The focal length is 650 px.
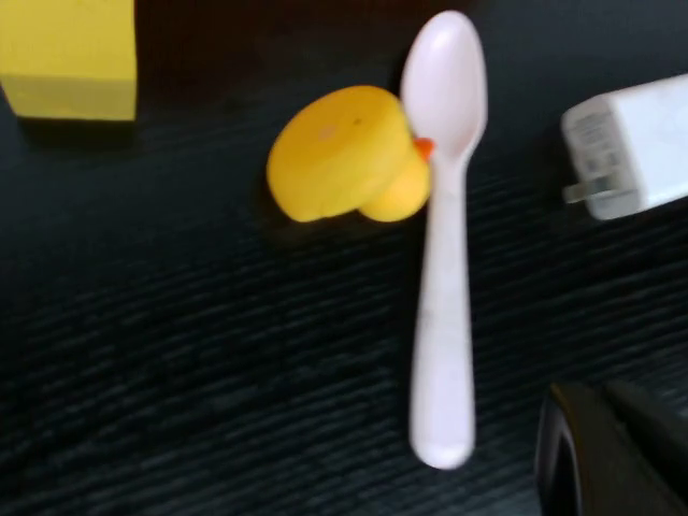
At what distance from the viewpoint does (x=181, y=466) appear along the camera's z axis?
0.22m

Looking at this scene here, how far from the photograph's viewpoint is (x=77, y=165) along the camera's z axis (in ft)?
0.77

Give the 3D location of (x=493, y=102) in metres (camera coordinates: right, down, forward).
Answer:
(0.068, -0.073, 0.290)

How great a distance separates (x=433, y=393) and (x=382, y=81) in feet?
0.43

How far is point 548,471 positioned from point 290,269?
0.15 metres

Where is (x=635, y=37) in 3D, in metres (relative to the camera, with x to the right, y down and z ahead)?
(0.145, -0.113, 0.321)

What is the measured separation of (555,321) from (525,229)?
0.136 ft

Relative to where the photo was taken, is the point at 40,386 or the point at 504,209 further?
the point at 504,209

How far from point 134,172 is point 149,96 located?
0.100 feet

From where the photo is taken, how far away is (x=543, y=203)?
0.29 meters

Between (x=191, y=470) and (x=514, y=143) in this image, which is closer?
(x=191, y=470)

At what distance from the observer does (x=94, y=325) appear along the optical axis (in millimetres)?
224

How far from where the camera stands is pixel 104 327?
224 millimetres

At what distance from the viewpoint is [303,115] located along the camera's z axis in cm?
23.9

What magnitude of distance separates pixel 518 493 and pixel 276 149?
165 mm

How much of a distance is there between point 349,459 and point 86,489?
8.9 centimetres

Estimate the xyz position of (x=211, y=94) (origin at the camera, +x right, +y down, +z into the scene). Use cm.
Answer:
(-4.9, -6.6, 24.9)

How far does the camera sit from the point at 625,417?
96mm

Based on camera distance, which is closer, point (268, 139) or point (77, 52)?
point (77, 52)

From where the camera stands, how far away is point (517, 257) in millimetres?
278

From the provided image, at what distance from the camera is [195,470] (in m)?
0.22
